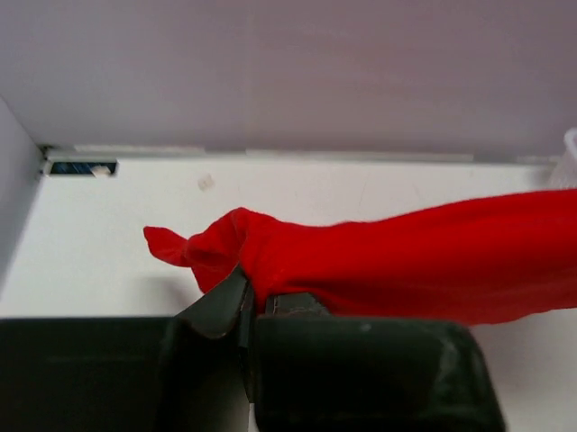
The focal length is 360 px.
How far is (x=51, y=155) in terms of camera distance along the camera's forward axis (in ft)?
2.023

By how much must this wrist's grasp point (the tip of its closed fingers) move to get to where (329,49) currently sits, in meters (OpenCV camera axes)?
(0.075, -0.265, 0.362)

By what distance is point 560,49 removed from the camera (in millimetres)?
531

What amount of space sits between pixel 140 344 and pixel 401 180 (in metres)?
0.670

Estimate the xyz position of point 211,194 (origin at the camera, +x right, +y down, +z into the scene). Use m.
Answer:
(-0.118, -0.041, 0.597)

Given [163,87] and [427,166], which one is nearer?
[163,87]

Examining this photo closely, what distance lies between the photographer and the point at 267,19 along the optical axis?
47.1cm

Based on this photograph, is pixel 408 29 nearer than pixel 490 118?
Yes

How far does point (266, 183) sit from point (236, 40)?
23.0 cm

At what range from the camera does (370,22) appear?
481 millimetres

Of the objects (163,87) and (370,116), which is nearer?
(163,87)

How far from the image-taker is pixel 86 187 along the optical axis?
1.913 feet

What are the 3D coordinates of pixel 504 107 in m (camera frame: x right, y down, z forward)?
(0.395, -0.199, 0.621)

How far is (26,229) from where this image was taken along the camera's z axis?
0.534m

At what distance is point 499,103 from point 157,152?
61.6 cm

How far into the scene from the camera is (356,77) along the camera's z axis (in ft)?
1.823

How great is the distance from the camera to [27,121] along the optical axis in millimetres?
585

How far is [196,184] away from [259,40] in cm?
24.8

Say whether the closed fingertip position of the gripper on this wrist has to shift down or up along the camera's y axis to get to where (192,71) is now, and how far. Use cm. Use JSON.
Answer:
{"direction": "up", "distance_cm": 24.0}

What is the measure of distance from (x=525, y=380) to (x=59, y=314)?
2.111 ft

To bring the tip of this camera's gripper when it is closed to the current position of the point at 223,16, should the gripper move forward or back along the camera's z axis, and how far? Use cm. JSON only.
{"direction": "forward", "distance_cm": 31.5}

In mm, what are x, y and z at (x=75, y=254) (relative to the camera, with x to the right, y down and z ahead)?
(-304, 51, 518)

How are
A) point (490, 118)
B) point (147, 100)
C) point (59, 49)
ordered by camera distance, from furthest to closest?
point (490, 118) → point (147, 100) → point (59, 49)

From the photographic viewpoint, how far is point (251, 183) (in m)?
0.617

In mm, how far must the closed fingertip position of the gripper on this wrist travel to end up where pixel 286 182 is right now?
483

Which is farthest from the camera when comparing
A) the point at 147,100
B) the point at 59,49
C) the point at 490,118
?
the point at 490,118

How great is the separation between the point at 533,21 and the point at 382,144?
11.13 inches
